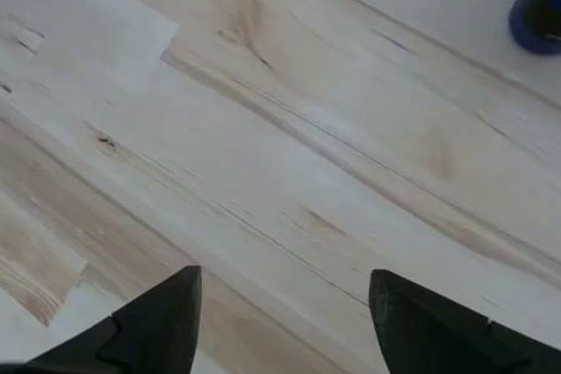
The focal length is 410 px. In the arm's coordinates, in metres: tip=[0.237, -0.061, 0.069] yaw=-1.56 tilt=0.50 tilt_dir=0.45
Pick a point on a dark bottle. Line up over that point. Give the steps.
Dark bottle: at (557, 15)
Going straight down, the gripper lands at: (312, 269)
Offset right in the image ≈ 0.096 m
Offset up in the image ≈ 0.097 m
Image right, in the arm's axes = (cos(yaw), sin(yaw)) = (cos(-1.56), sin(-1.56)) = (0.011, -1.000)
Image up, in the arm's axes = (-sin(yaw), cos(yaw)) = (1.000, 0.011)
Move = offset right · image right + offset up · image up = 0.096 · (0.011, -1.000) + 0.097 · (1.000, 0.011) = (0.098, -0.095) m
Goal = tip + move = (0.237, -0.061) + (0.098, -0.095) = (0.335, -0.156) m
Distance to move = √(0.098² + (-0.095)²) = 0.136 m
Lined up before the move (within 0.02 m)? 0.136 ≥ 0.02, so no
